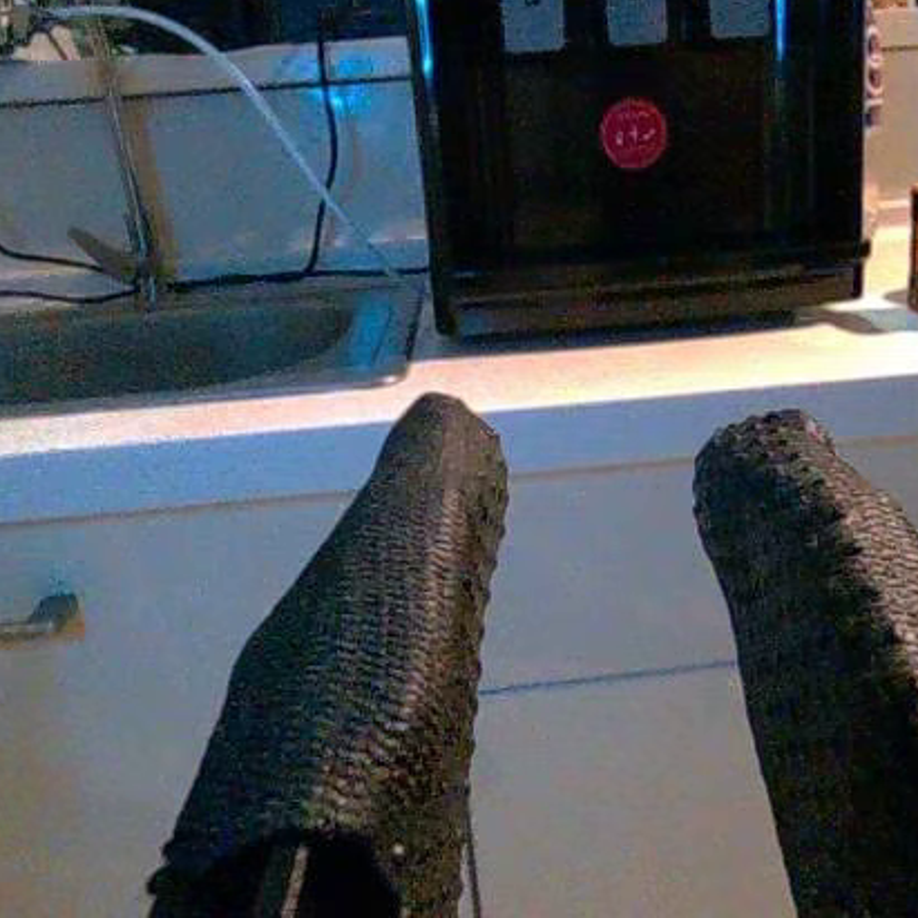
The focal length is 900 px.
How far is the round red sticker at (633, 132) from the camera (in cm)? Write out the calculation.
Real size ≈ 4.3 cm
Edge pixels: (633, 99), (633, 168)
Size in pixels = 168 − 99 = 69 px
Depth = focal length × real size ÷ size in pixels = 900 × 4.3 ÷ 69 = 56.1 cm
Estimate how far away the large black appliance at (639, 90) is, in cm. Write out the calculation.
Real size ≈ 26.9 cm
Edge pixels: (416, 90), (861, 90)
Size in pixels = 861 − 416 = 445 px
Depth = focal length × real size ÷ size in pixels = 900 × 26.9 ÷ 445 = 54.4 cm
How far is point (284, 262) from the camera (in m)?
0.88
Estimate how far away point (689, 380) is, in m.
0.45
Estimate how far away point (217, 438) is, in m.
0.41
